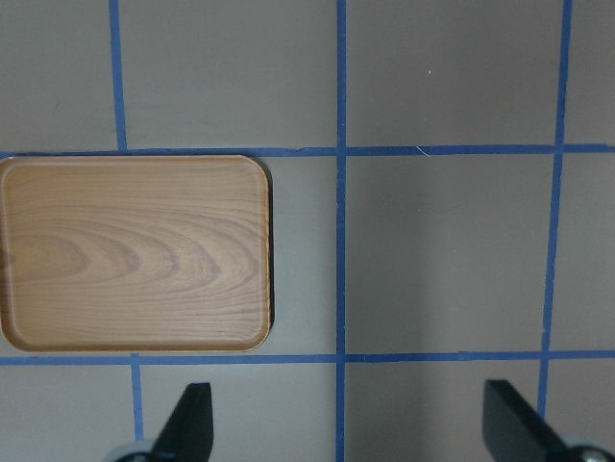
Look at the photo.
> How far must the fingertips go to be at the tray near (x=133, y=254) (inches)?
16.1 inches
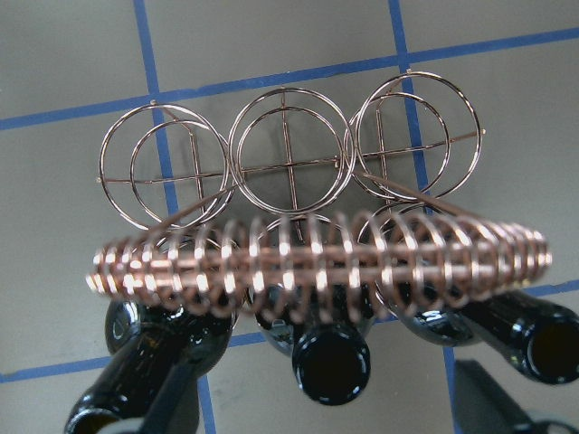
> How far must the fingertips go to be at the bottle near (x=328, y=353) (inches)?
0.8 inches
